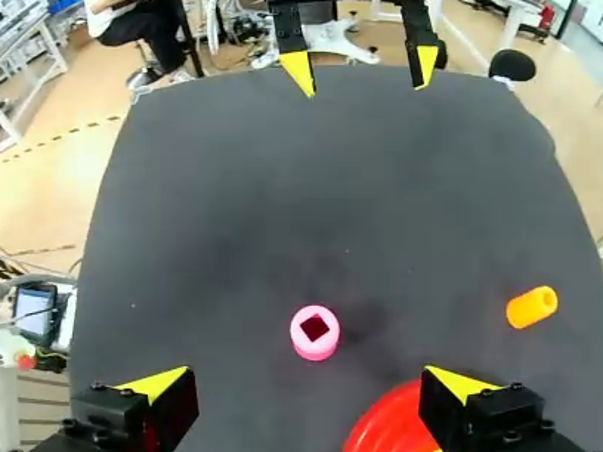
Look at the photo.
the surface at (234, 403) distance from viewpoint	0.236 m
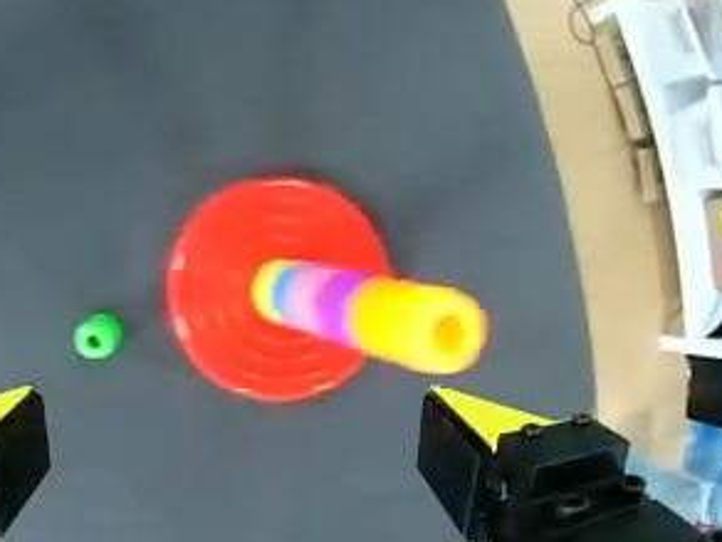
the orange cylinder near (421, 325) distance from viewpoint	0.198 m
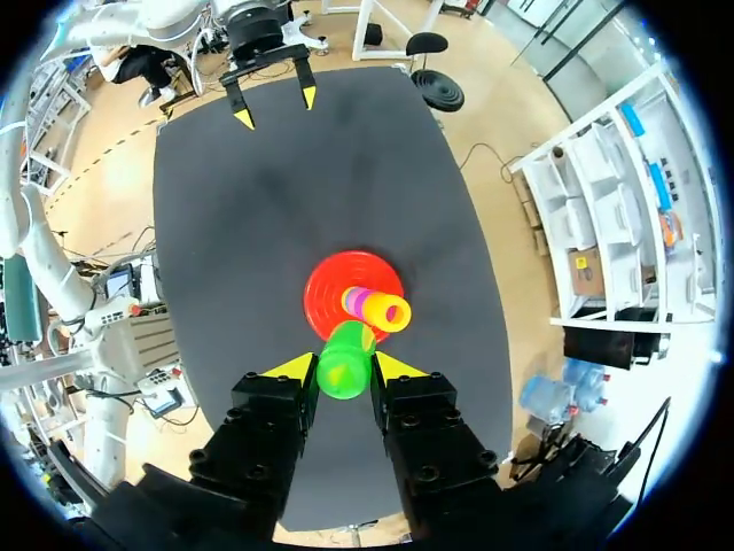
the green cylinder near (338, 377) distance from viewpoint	0.084 m
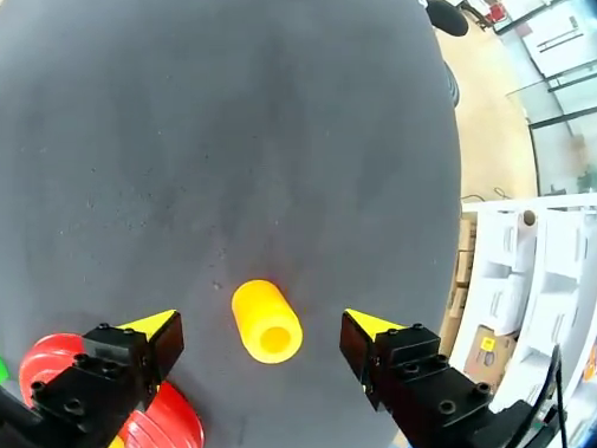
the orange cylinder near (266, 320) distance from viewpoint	0.100 m
